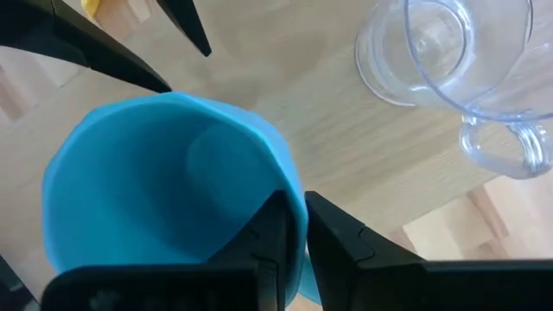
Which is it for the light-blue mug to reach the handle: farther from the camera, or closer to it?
Closer.
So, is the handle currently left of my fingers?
No.
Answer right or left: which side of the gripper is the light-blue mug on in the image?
Left.
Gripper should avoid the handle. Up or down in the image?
Down.
